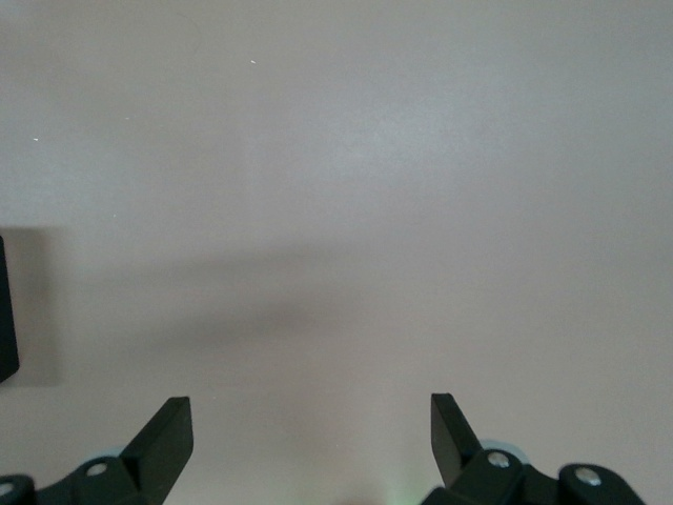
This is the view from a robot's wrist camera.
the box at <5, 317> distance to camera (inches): 23.7
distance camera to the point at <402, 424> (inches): 26.2
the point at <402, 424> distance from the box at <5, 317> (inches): 24.9
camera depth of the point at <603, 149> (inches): 23.3
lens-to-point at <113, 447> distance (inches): 26.3
